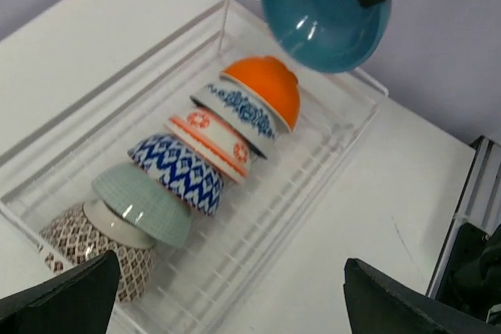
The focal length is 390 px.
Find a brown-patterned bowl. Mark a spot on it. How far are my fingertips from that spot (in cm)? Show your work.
Where the fingertips would meet: at (230, 265), depth ~ 14.9 cm
Brown-patterned bowl: at (70, 233), depth ~ 33.8 cm
Forward = object depth - fingertip depth = 33.8 - 14.9 = 18.9 cm
Right of the fingertips ~ -14.6 cm
Down from the fingertips ~ -0.5 cm
Total distance = sqrt(forward**2 + right**2 + down**2) = sqrt(18.9**2 + (-14.6)**2 + (-0.5)**2) = 23.9 cm
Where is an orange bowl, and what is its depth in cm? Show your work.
Location: (264, 75)
Edges: (240, 60), (298, 106)
Span in pixels = sqrt((298 - 240)**2 + (106 - 60)**2) = 74 px
Real span ~ 8.8 cm
Distance from the camera = focal length * real span / span in pixels = 390 * 8.8 / 74 = 46.4 cm
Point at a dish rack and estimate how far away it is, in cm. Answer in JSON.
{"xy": [45, 173], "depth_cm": 45.3}
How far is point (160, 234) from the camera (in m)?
0.366
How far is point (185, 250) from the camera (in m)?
0.487
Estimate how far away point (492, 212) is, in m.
0.609
